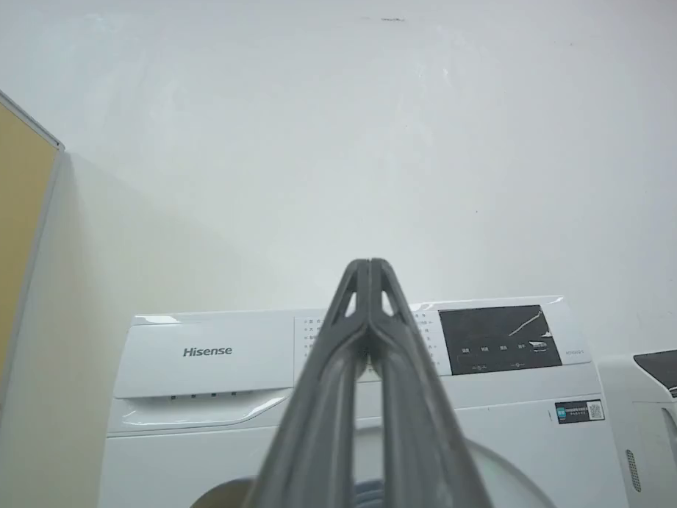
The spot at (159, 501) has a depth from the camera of 39 centimetres.
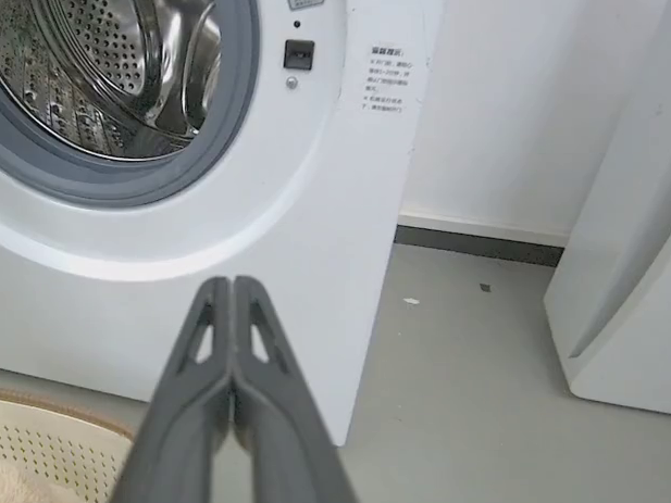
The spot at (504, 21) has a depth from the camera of 88 centimetres.
